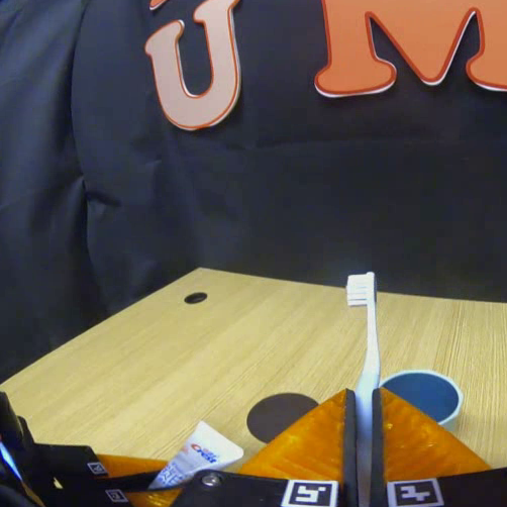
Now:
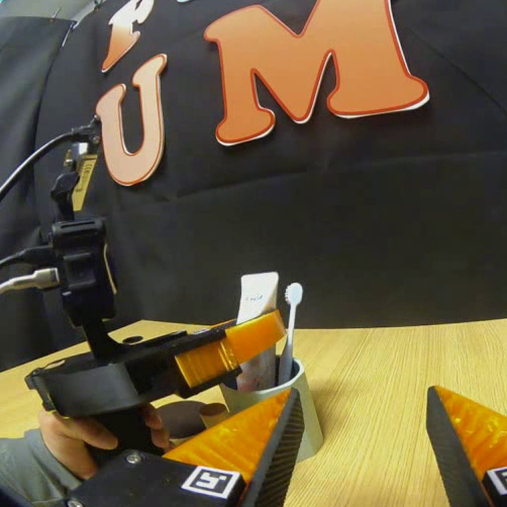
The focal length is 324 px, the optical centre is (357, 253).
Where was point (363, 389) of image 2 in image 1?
[472, 380]
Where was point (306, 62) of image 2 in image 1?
[442, 16]
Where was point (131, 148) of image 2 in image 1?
[195, 90]
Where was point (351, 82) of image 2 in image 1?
[498, 50]
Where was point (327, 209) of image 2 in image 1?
[448, 183]
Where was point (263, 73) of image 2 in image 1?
[382, 19]
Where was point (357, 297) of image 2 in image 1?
[458, 272]
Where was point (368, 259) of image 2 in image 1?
[480, 238]
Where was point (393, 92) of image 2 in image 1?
out of view
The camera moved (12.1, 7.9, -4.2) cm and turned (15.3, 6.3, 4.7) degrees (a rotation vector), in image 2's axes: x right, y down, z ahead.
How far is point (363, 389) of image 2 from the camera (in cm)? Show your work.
Match in image 1: (472, 380)
Lens distortion: too large to triangulate
Estimated depth: about 36.5 cm
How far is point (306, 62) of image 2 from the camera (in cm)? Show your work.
Match in image 1: (442, 16)
Lens distortion: too large to triangulate
Estimated depth: about 41.2 cm
